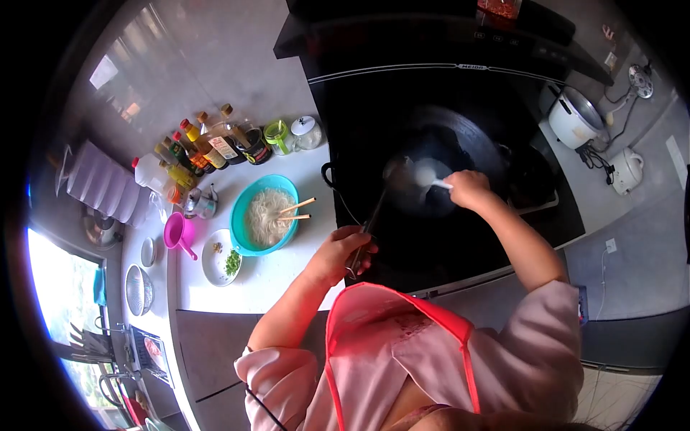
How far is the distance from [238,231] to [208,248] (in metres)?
0.186

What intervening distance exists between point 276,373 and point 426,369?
0.215m

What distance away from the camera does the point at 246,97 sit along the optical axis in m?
0.532

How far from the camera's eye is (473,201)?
367mm

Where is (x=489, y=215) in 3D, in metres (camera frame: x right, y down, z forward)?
(0.215, 0.002, 0.347)

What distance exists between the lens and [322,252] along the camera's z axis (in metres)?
0.318

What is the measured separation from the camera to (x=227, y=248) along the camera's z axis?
0.599m

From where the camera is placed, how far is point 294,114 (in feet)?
2.093

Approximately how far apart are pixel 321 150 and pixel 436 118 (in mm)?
380

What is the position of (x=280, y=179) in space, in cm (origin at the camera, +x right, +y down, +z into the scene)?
(-24.8, -9.9, 59.5)

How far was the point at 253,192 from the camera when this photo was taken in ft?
1.914

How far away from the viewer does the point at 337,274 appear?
32.2cm

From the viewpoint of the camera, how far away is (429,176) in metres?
0.554

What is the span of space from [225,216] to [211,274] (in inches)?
8.87

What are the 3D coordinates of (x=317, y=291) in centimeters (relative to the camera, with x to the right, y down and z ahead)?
(-7.6, 11.8, 31.7)

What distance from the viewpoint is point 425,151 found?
0.588 metres
